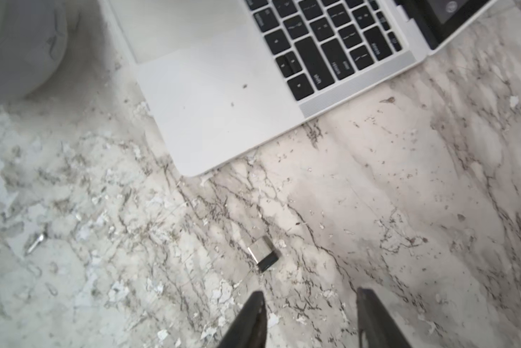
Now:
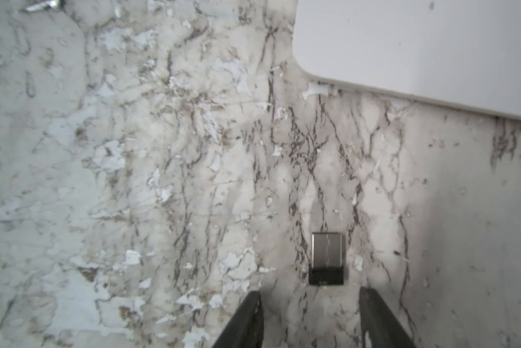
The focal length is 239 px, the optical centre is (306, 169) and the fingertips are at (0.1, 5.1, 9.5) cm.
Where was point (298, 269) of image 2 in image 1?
[254, 270]
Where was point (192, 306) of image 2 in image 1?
[210, 334]
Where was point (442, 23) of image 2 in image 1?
[242, 108]
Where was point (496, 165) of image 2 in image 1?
[317, 146]
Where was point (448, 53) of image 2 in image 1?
[254, 118]
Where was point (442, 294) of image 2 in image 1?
[334, 225]
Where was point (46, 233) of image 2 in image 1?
out of view
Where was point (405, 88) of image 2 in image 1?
[244, 148]
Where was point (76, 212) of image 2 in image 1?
[117, 334]
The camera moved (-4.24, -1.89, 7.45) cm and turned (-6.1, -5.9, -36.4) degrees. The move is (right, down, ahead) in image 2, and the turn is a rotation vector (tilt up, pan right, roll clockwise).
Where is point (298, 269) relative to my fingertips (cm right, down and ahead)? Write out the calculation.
In image 1: (254, 270)
Lens distortion: small
With the camera's turn undone = (254, 270) rotated by (6.1, 5.9, 36.4) degrees = (240, 201)
Parallax in y = 201 - 269 = -68 px
Pixels from centre = 201 - 169 = 32 px
Depth = (focal length * move down - pixels from centre * move ahead) / parallax = (239 * (-1.89) - 32 * 7.45) / (-68) = (-451.71 - 238.4) / (-68) = -690.11 / (-68) = 10.1 cm
Right of the camera: about -0.3 cm
Down from the camera: about 3.9 cm
Offset = (right, down, depth) - fingertips = (-0.3, 3.9, 10.1) - (0.1, 5.1, 9.5) = (-0.4, -1.2, 0.6) cm
Would the fingertips close on that exact spot? maybe
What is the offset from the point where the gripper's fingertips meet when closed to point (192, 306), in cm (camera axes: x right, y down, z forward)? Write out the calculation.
In image 1: (210, 334)
Lens distortion: small
With the camera's turn undone = (210, 334) rotated by (6.1, 5.9, 36.4) degrees = (177, 222)
Parallax in y = 222 - 306 = -84 px
Pixels from centre = 222 - 169 = 53 px
Depth = (focal length * move down - pixels from centre * move ahead) / parallax = (239 * (-1.89) - 53 * 7.45) / (-84) = (-451.71 - 394.85) / (-84) = -846.56 / (-84) = 10.1 cm
Right of the camera: about -4.8 cm
Down from the camera: about 5.4 cm
Offset = (right, down, depth) - fingertips = (-4.8, 5.4, 10.1) - (0.1, 5.1, 9.5) = (-4.9, 0.3, 0.6) cm
Would the fingertips close on that exact spot? maybe
